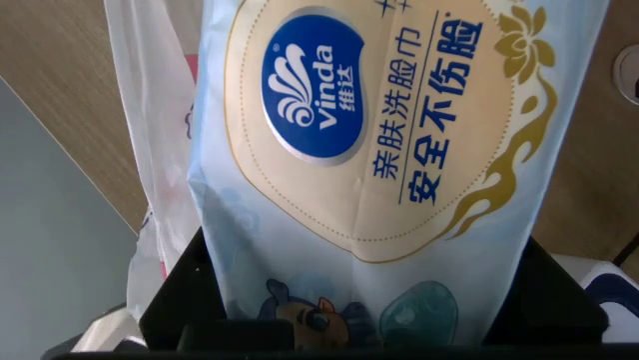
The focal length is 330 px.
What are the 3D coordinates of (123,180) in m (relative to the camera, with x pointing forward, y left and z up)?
(0.250, 0.152, -0.002)

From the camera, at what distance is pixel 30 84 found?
264 mm

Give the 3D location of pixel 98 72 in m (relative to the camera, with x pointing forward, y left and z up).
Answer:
(0.266, 0.182, 0.087)

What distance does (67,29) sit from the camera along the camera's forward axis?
0.272m

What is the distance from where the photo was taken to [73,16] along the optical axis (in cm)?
27.5

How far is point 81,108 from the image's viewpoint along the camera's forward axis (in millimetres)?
260

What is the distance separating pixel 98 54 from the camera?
0.269 metres

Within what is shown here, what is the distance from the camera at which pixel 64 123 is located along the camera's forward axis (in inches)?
10.16

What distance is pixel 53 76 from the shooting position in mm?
265

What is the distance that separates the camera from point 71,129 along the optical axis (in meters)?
0.257

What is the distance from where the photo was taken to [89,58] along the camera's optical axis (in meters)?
0.268
